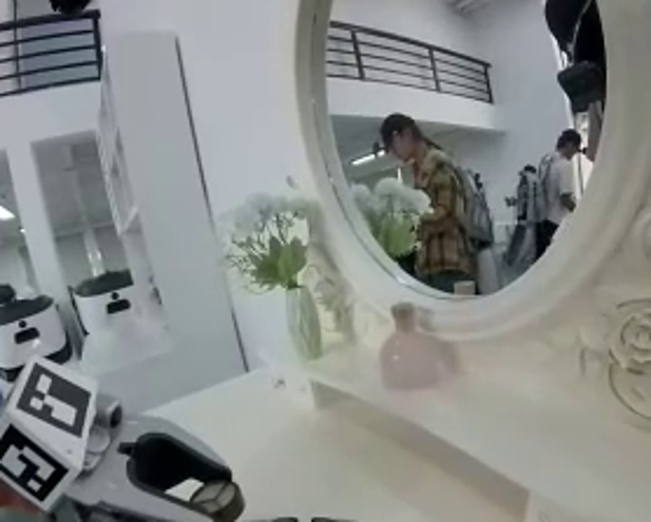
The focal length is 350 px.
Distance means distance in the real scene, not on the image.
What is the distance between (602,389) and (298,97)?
2.054ft

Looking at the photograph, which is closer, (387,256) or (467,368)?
(467,368)

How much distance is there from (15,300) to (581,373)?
10.121 ft

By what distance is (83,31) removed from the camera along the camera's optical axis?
308.2 cm

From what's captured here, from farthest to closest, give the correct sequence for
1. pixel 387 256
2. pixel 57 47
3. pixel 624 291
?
1. pixel 57 47
2. pixel 387 256
3. pixel 624 291

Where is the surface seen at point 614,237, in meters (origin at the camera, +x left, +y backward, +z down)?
(-0.251, -0.267, -0.030)

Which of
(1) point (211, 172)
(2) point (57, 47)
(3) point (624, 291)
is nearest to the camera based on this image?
(3) point (624, 291)

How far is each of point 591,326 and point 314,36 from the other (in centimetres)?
61.3

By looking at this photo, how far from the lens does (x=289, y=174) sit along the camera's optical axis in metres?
0.708

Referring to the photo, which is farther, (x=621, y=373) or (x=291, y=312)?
(x=291, y=312)

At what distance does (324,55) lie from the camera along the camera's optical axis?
0.604 metres

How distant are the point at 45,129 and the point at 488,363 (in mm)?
3969

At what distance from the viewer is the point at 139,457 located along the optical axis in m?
0.246

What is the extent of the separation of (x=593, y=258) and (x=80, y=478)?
1.496 feet

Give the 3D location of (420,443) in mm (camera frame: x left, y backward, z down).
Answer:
(-128, -415, 236)

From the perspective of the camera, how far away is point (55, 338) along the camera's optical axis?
2.205 meters

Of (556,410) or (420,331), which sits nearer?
(556,410)

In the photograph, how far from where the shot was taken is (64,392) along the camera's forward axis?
0.676 ft

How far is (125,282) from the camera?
2506 mm

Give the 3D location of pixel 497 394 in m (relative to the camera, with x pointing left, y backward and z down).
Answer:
(-0.203, -0.369, 0.149)

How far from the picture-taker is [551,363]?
33.1cm

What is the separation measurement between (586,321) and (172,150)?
1386mm

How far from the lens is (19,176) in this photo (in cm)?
266.1
